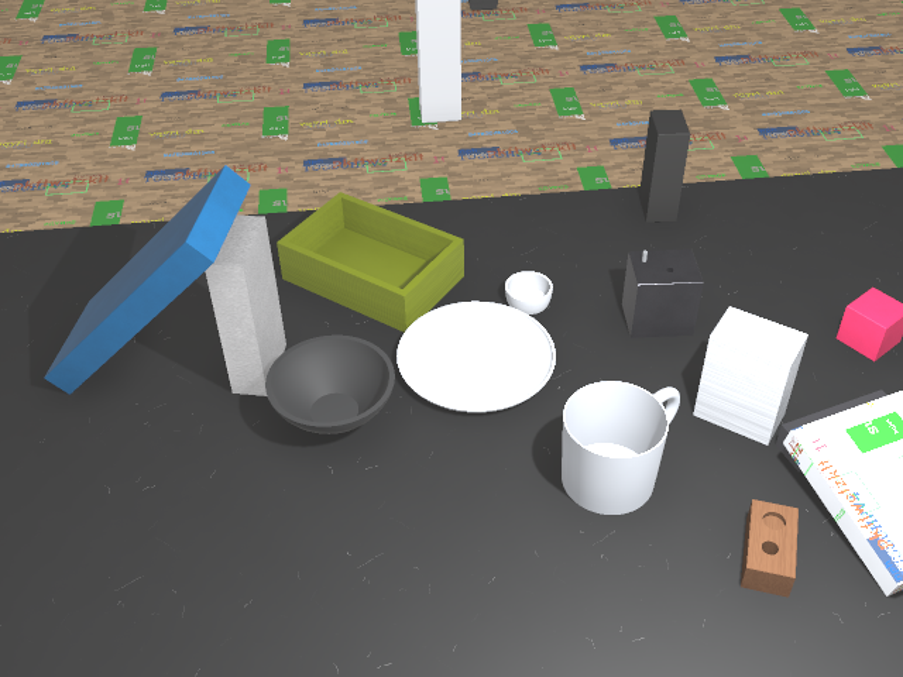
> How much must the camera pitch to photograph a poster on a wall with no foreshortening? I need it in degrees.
43 degrees
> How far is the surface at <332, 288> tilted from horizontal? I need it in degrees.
90 degrees
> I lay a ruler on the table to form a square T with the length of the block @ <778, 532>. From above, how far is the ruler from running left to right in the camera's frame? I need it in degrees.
16 degrees
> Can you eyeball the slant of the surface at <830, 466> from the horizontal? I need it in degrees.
12 degrees
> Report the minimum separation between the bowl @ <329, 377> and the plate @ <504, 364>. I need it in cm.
2.6 centimetres
